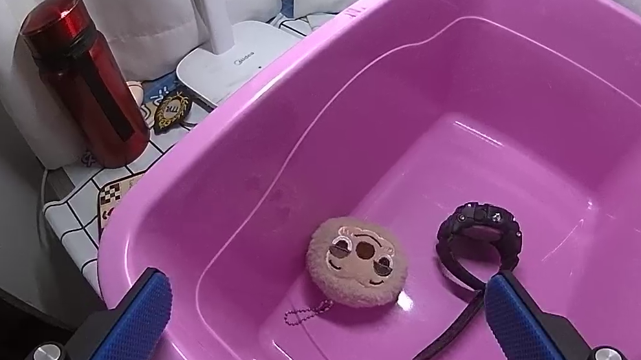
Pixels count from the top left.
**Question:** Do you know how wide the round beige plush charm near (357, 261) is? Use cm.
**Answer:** 7.4 centimetres.

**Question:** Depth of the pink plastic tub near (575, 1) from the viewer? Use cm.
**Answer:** 25.3 centimetres.

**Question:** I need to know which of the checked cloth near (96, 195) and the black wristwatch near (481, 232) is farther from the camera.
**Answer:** The checked cloth.

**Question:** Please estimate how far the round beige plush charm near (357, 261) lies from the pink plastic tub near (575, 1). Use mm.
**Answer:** 265 millimetres.

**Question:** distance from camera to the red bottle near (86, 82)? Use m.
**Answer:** 0.295 metres.

